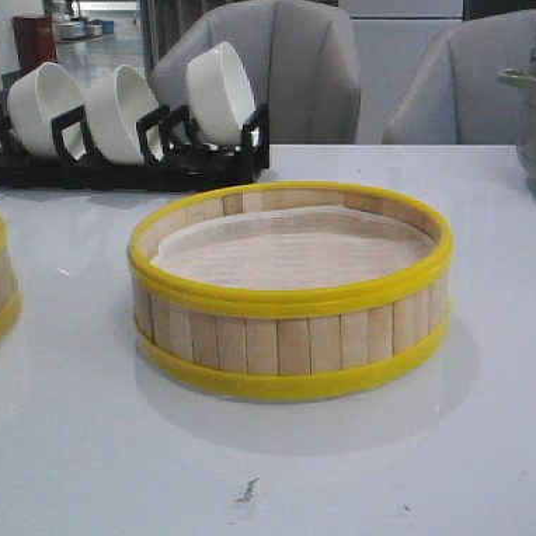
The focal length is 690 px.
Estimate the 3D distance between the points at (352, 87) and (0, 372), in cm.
110.2
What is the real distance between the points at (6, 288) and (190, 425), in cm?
19.1
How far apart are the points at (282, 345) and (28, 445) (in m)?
0.146
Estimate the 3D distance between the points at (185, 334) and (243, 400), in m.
0.051
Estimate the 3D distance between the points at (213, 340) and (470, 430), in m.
0.153
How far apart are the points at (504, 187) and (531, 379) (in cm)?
39.6
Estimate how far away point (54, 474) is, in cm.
35.0
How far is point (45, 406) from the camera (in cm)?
40.5
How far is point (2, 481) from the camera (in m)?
0.344
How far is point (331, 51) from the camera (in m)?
1.486
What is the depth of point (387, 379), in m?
0.417
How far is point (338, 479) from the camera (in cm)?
34.7
